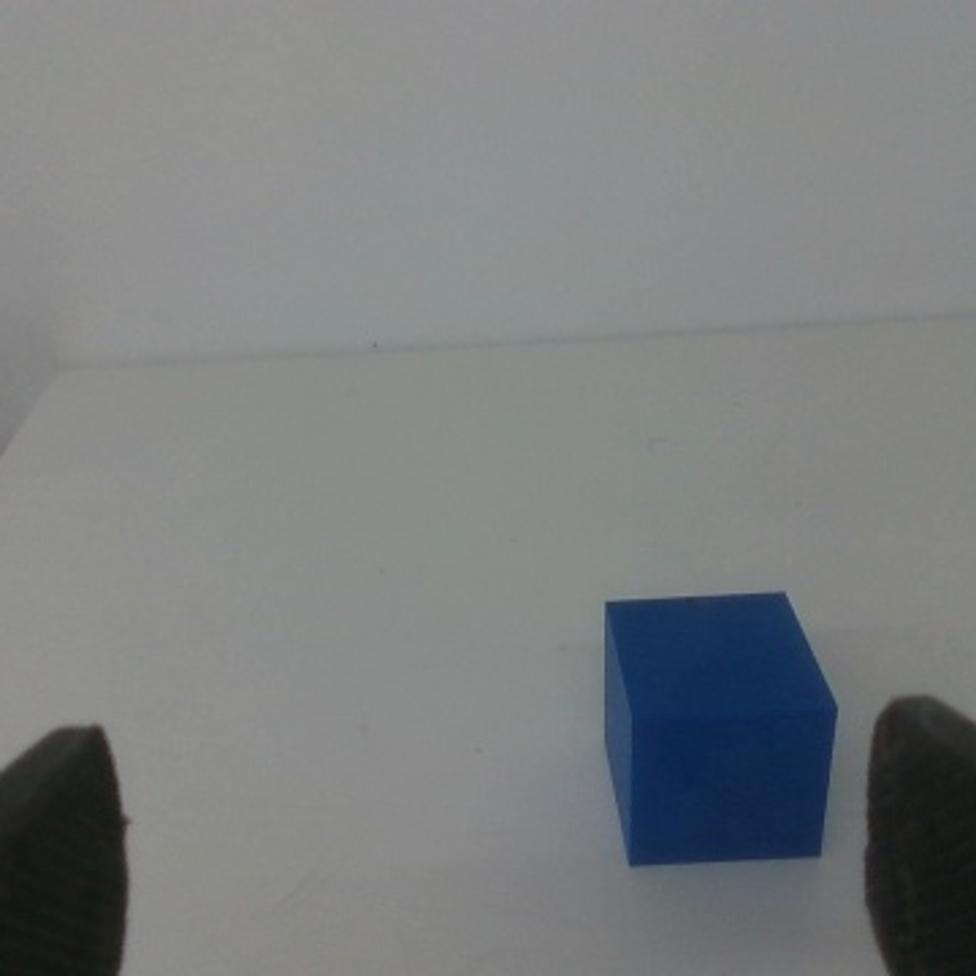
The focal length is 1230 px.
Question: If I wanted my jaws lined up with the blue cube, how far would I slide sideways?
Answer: Right 5.8cm.

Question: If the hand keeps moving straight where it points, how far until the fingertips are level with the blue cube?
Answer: 15.6cm.

